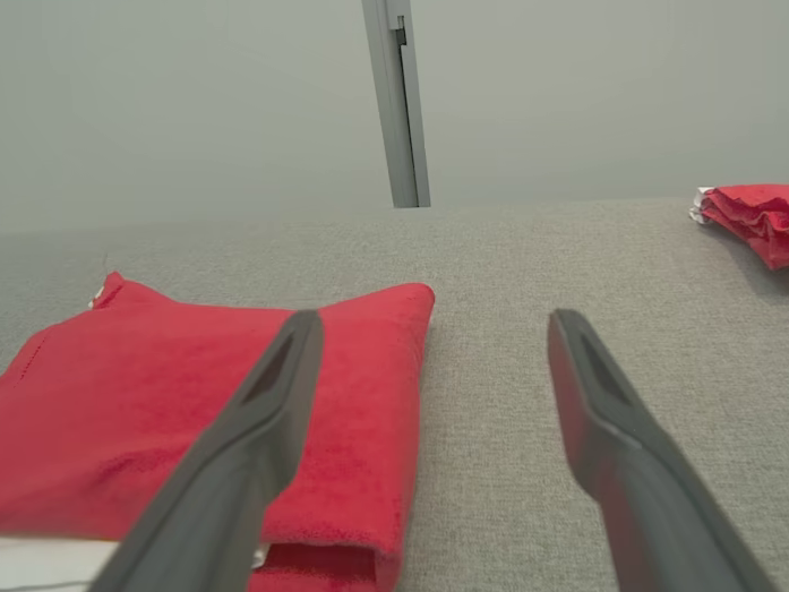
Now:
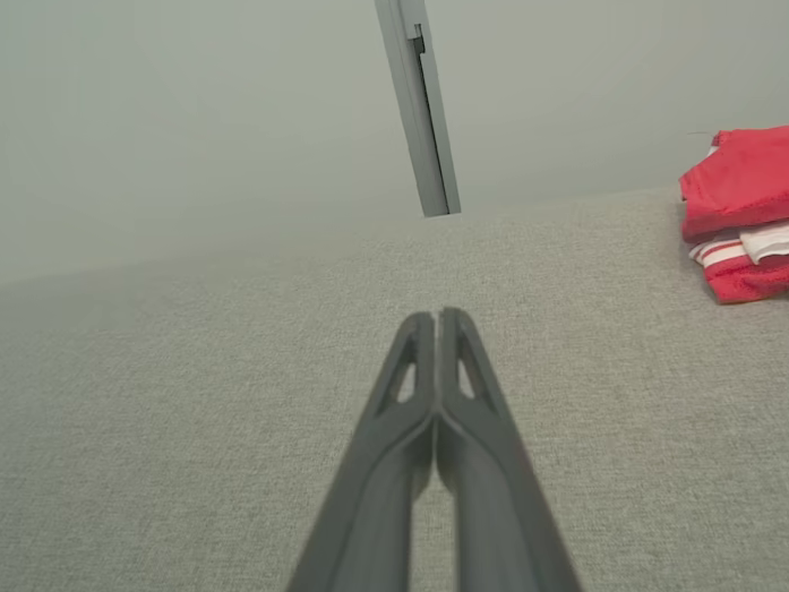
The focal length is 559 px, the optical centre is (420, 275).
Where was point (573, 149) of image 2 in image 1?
[543, 153]
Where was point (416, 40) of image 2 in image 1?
[397, 31]
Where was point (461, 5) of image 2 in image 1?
[444, 0]
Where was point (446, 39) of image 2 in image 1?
[429, 37]
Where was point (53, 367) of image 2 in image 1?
[0, 325]
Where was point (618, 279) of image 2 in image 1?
[558, 281]
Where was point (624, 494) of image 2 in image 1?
[528, 481]
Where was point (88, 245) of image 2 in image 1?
[53, 206]
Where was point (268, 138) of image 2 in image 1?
[244, 115]
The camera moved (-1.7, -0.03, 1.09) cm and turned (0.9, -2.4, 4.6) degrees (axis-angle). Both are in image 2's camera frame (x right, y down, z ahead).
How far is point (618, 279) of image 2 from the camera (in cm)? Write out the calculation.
In image 1: (558, 281)
Lens distortion: small
With the camera's turn undone = (558, 281) rotated by (-0.9, 2.4, -4.6) degrees = (584, 278)
Disparity in x = 584 − 618 = -34 px
Pixels from centre = 584 − 420 = 164 px
Depth = (focal length × move right − pixels from centre × move ahead) ÷ disparity = (559 × (-1.7) − 164 × 1.09) ÷ (-34) = (-950.3 − 178.76) ÷ (-34) = -1129.06 ÷ (-34) = 33.2 cm
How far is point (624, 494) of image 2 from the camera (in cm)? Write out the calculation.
In image 1: (528, 481)
Lens distortion: small
With the camera's turn undone = (528, 481) rotated by (-0.9, 2.4, -4.6) degrees = (570, 483)
Disparity in x = 570 − 624 = -54 px
Pixels from centre = 570 − 420 = 150 px
Depth = (focal length × move right − pixels from centre × move ahead) ÷ disparity = (559 × (-1.7) − 150 × 1.09) ÷ (-54) = (-950.3 − 163.5) ÷ (-54) = -1113.8 ÷ (-54) = 20.6 cm
